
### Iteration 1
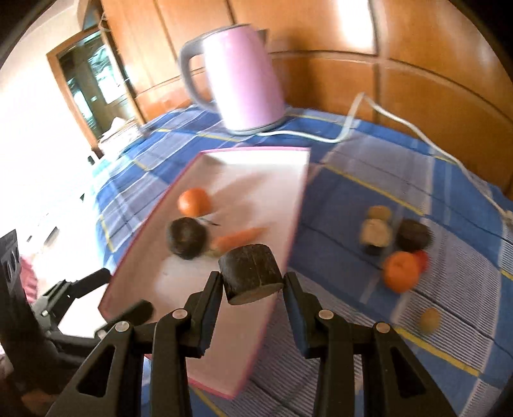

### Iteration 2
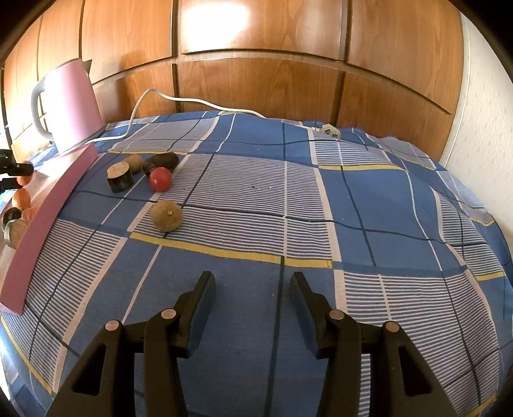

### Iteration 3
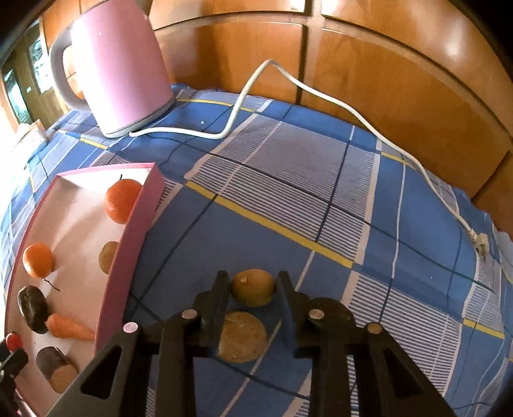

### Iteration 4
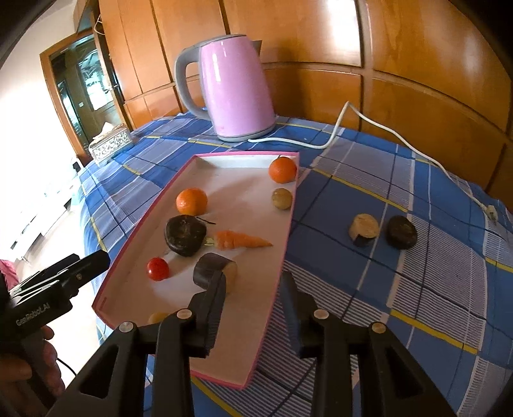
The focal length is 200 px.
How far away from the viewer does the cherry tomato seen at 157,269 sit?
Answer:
Approximately 0.186 meters
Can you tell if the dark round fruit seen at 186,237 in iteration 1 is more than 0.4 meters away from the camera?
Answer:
No
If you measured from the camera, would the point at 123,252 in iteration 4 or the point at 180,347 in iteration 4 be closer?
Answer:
The point at 180,347 in iteration 4
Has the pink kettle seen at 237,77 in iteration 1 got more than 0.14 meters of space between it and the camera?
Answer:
Yes
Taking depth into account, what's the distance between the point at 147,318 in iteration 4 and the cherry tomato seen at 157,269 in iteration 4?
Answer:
Approximately 0.056 meters
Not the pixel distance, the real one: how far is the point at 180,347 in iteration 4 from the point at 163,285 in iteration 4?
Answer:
Approximately 0.158 meters
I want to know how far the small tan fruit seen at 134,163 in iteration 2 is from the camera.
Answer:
Approximately 0.208 meters
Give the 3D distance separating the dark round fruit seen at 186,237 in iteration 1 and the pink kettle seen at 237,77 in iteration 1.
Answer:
Approximately 0.302 meters
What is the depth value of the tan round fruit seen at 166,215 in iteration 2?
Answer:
Approximately 0.140 meters
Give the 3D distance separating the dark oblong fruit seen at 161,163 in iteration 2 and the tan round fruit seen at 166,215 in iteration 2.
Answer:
Approximately 0.089 meters
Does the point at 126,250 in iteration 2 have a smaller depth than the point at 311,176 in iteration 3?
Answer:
Yes
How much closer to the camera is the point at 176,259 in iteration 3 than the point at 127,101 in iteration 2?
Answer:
0.256 meters
